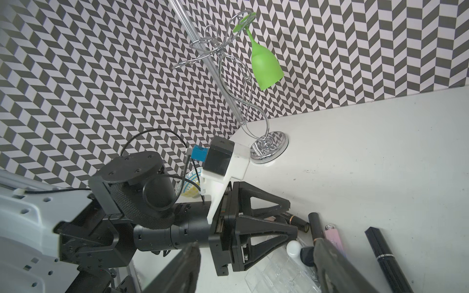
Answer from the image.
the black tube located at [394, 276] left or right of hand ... right
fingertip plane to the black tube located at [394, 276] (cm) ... 5.4
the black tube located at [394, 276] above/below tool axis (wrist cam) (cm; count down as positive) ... 12.5
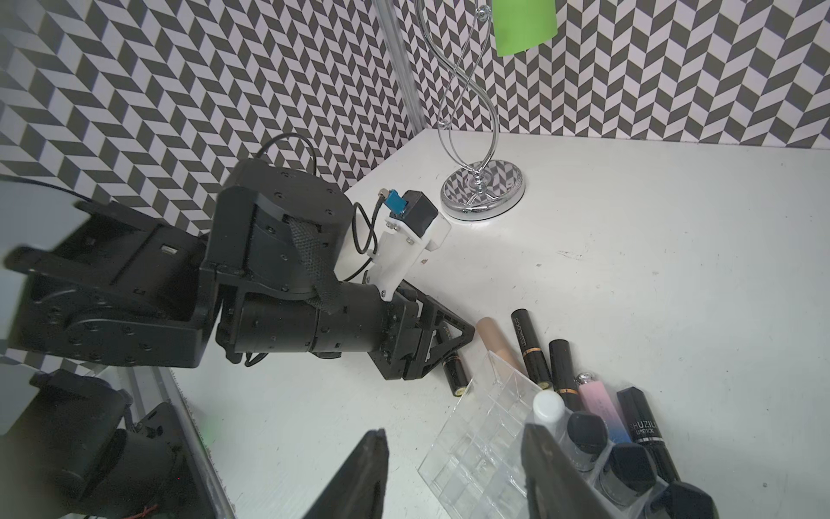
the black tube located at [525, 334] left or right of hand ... right
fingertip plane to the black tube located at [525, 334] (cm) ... 18.1
